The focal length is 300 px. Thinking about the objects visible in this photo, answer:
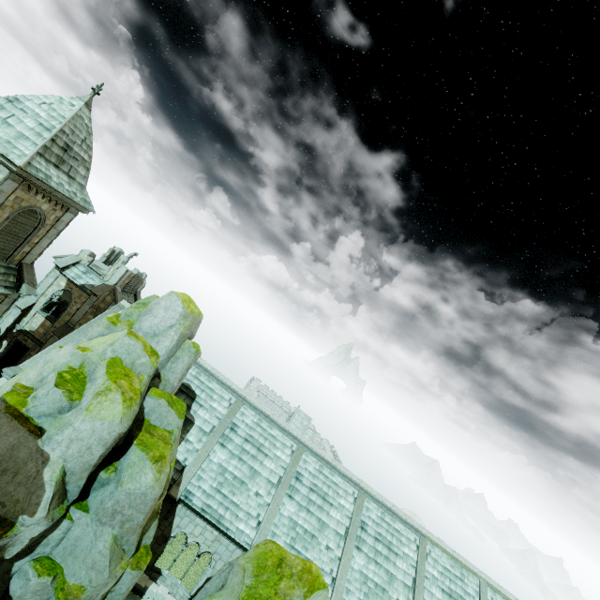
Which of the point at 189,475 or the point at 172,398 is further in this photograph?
the point at 189,475

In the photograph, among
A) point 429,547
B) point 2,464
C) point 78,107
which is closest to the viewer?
point 2,464

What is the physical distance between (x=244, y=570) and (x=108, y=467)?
19.3ft

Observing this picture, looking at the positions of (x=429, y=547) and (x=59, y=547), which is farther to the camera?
(x=429, y=547)

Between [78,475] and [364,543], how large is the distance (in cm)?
2054

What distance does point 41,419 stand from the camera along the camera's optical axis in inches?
367

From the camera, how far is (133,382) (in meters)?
10.8

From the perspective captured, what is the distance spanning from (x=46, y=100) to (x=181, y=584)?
28939 millimetres

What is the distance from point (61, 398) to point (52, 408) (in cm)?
48

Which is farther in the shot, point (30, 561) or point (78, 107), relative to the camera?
point (78, 107)

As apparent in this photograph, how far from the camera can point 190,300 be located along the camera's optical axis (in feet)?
51.5

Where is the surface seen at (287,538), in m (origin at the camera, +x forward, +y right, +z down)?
(19.58, -0.83, 15.57)

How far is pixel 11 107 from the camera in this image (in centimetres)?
1571

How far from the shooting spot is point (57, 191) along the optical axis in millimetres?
16891

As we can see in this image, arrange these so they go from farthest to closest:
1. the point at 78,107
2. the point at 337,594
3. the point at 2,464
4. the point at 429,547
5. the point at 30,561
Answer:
the point at 429,547 > the point at 337,594 > the point at 78,107 > the point at 30,561 > the point at 2,464

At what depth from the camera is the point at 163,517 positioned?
1825 centimetres

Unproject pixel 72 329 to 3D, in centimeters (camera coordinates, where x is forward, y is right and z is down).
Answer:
(2720, -2061, 268)

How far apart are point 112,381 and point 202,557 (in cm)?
3068

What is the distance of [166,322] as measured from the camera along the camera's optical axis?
1420cm

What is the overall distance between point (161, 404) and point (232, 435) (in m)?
11.3

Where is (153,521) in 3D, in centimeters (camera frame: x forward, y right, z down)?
(1191, -583, 881)

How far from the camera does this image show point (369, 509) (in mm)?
23078

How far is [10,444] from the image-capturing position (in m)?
8.63
